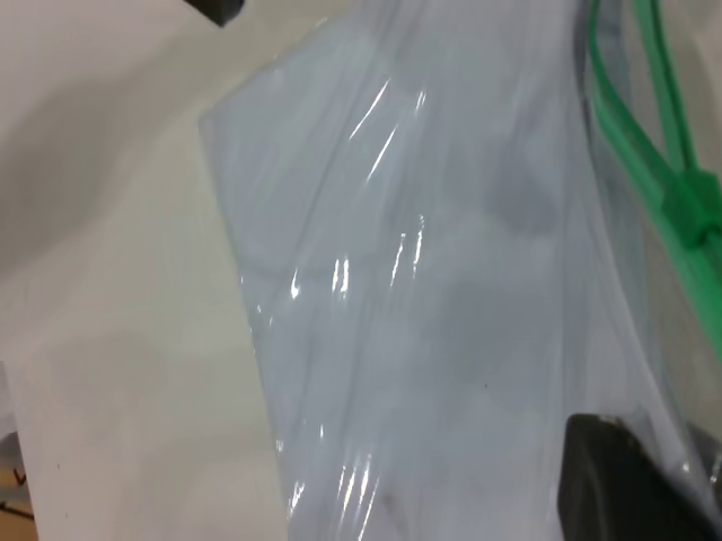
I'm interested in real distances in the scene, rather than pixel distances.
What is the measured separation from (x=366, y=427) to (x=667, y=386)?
11.6 centimetres

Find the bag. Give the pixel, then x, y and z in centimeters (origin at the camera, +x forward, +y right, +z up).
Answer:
(429,283), at (28.2, 3.1, -0.3)

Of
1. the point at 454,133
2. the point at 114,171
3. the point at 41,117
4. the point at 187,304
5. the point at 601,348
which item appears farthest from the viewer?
the point at 41,117

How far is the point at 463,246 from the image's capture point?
0.915 feet

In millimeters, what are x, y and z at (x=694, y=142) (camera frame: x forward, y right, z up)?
(238, 116, 46)

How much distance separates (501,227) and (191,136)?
7.55 inches

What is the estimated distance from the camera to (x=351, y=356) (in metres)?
0.295

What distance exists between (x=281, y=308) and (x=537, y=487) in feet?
0.454

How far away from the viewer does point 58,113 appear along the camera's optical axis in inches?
17.92

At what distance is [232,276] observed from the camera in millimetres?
339

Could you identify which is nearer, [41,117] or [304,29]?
[304,29]

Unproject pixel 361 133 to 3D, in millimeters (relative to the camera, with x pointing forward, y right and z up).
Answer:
(321, 3, 67)

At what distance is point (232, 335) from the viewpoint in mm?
329

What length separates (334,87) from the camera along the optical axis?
337 millimetres

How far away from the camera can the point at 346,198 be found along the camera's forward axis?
0.318m

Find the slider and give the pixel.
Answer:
(690, 207)

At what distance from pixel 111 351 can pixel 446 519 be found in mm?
207

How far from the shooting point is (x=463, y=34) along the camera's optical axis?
0.997 ft

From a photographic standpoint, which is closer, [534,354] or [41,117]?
[534,354]
